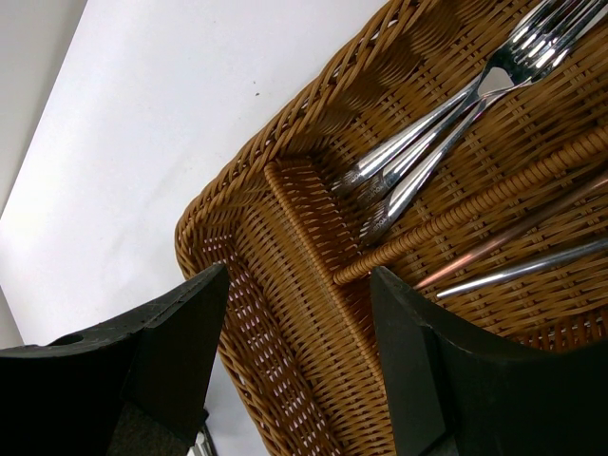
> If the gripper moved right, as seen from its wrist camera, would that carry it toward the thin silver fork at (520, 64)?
Yes.
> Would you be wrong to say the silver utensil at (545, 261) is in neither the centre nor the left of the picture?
No.
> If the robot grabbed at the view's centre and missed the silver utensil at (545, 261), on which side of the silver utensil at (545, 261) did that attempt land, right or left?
Left.
